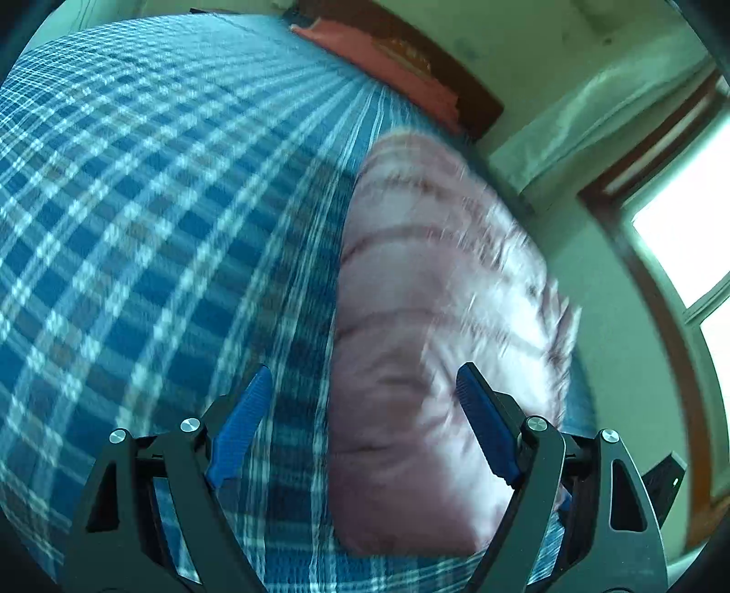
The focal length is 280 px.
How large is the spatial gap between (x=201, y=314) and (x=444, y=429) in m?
0.133

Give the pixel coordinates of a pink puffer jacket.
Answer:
(433, 319)

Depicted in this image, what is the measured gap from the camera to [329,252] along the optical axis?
0.220 m

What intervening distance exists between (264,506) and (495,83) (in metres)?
2.181

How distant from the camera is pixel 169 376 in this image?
106mm

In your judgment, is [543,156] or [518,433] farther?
[543,156]

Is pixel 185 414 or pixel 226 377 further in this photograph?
pixel 226 377

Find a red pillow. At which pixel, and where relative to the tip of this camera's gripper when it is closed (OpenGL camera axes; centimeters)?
(388,59), offset (11.3, 117.2, -85.6)

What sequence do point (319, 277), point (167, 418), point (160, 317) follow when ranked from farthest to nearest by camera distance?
point (319, 277) > point (160, 317) > point (167, 418)

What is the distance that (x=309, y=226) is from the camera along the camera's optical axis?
221 mm

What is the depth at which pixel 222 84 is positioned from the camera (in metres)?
0.252

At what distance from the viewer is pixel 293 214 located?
8.56 inches

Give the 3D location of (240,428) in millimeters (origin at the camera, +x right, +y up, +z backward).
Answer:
(-40, -43, -78)

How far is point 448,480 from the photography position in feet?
0.300

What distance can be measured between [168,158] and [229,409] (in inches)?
7.77

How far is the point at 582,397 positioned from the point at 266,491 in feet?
2.379

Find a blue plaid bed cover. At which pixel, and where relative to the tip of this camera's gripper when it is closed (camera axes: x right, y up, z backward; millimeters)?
(159, 205), offset (-134, 94, -11)

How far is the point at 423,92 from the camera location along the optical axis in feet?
3.584

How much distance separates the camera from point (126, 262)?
0.373 ft

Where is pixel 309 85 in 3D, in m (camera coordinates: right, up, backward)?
(-0.109, 0.414, -0.429)
